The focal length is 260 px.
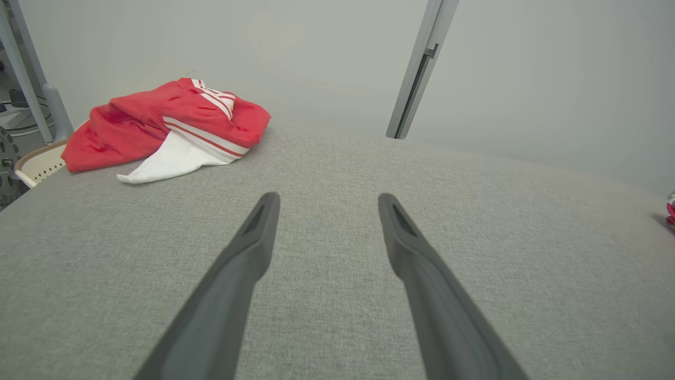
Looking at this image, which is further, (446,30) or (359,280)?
(446,30)

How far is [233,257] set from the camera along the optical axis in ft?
0.235

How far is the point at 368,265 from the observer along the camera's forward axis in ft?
0.722

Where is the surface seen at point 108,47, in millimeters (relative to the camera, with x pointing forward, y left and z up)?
(620, 578, 341)

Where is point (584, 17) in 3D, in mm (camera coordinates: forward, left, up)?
(575, -584, 393)

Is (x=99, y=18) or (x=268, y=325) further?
(x=99, y=18)

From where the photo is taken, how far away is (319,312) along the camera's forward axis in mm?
184

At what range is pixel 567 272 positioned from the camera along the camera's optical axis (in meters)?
0.251

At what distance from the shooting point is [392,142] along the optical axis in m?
0.444

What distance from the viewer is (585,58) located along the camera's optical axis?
625 millimetres

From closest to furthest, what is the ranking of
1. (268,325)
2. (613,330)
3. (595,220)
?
(268,325) → (613,330) → (595,220)

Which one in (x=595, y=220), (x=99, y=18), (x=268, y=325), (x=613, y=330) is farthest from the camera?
(x=99, y=18)

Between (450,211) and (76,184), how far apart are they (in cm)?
39.9

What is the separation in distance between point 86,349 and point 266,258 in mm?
164

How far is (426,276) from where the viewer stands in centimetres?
6.7

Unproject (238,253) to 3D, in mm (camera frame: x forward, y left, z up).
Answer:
(73, 28, -20)

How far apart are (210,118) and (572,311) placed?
39.7 cm

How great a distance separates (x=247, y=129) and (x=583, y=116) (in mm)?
911

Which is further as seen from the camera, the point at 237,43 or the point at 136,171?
the point at 237,43

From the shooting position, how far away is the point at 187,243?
21.1cm

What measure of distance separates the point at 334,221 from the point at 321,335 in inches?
4.10

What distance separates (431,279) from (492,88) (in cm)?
77.6

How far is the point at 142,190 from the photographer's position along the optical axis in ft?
0.827
